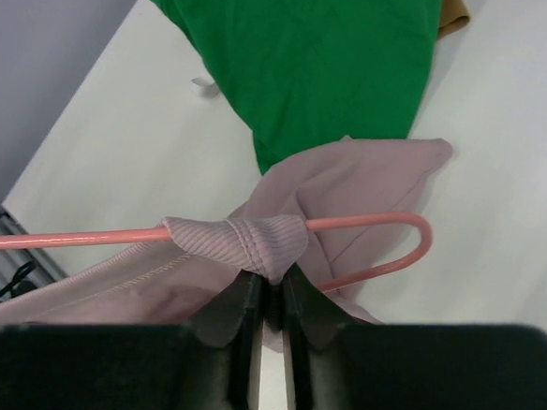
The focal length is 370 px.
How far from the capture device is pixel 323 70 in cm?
39.4

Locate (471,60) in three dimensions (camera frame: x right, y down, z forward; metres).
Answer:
(0.214, -0.156, 0.395)

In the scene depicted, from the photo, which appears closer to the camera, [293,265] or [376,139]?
[293,265]

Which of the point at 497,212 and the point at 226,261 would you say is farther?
the point at 497,212

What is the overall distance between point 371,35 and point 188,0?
181mm

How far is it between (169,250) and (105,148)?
18.99 inches

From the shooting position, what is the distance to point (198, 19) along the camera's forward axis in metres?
0.35

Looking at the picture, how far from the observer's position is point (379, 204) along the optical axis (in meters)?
0.36

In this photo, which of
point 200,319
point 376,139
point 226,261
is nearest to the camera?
point 200,319

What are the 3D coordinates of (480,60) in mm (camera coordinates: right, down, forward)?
(221, -155, 392)

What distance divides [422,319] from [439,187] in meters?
0.13

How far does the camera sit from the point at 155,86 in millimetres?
571

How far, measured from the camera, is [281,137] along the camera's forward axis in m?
0.42

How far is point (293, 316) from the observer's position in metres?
0.08

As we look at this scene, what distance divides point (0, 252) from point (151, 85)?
0.37m

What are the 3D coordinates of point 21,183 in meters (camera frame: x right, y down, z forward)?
(-0.435, -0.036, 0.629)

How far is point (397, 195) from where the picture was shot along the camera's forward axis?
36.4 centimetres

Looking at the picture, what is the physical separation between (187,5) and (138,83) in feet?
0.93

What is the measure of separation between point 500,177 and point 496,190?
14 millimetres

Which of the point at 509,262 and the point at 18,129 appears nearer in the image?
the point at 509,262

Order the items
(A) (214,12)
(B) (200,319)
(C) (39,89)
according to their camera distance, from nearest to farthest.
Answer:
(B) (200,319)
(A) (214,12)
(C) (39,89)

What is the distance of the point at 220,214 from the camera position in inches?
17.95

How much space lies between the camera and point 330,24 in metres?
0.38
